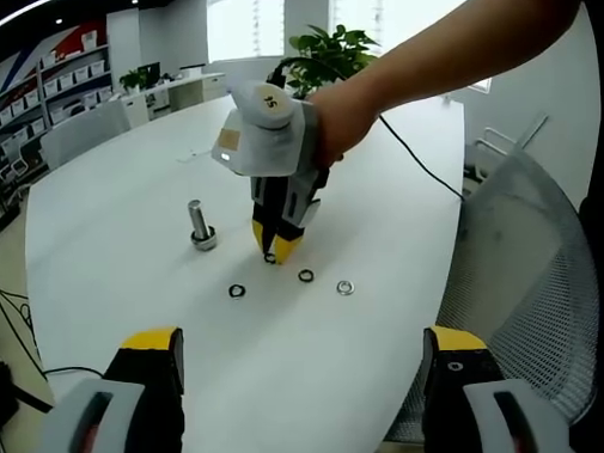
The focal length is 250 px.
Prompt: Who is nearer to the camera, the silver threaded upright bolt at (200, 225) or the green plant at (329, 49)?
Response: the silver threaded upright bolt

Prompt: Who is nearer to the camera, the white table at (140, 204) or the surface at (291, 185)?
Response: the surface at (291, 185)

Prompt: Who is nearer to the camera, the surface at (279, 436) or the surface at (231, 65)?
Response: the surface at (279, 436)

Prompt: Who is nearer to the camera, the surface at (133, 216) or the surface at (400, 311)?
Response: the surface at (400, 311)

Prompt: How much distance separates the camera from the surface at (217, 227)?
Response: ~35.2 cm

